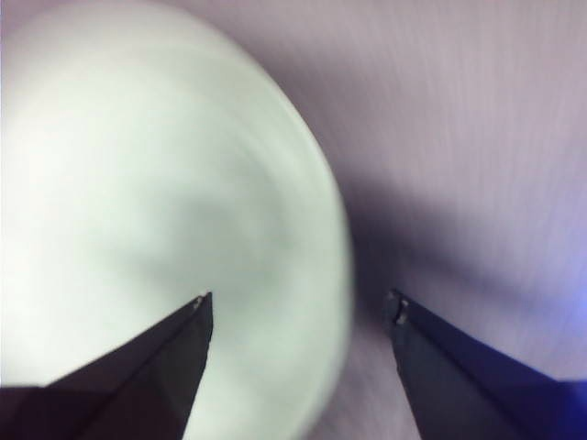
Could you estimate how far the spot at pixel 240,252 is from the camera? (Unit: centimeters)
Its depth is about 18.7cm.
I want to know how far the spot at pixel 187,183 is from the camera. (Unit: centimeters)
I'd say 19.5cm.
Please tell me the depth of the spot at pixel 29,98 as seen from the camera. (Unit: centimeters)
Its depth is about 21.7cm.
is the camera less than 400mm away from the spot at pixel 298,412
Yes
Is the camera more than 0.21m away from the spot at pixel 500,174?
No
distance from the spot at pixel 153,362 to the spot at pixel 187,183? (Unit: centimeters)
They're about 11.7cm apart.
